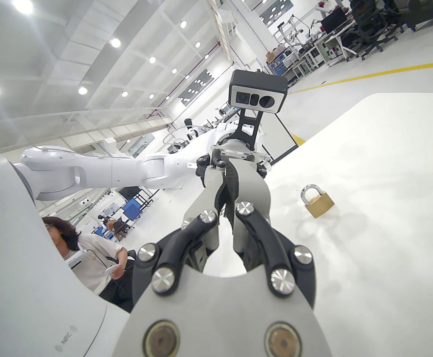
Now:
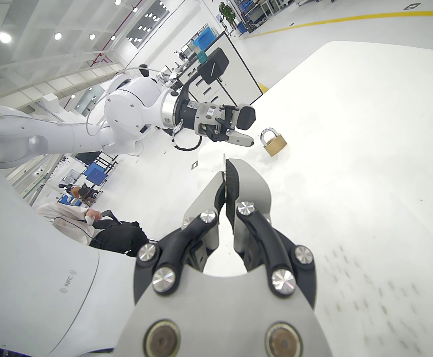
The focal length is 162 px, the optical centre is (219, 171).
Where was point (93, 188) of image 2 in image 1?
[127, 222]
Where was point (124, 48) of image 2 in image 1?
[175, 106]
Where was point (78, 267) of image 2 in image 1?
[81, 321]
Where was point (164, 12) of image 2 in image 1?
[209, 79]
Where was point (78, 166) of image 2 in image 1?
[119, 200]
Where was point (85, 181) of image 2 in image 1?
[121, 215]
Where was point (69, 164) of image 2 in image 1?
[112, 197]
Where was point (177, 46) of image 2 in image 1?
[217, 104]
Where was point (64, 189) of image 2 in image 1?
[102, 220]
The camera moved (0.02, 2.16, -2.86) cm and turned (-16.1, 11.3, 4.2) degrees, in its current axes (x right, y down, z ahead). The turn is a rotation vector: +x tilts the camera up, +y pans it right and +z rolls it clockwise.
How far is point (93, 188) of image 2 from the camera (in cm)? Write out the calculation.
Same point in image 1: (127, 222)
Lens distortion: too large to triangulate
Estimated depth ≈ 492.9 cm
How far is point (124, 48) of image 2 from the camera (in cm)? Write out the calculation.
Same point in image 1: (175, 106)
Lens distortion: too large to triangulate
Estimated depth ≈ 516.0 cm
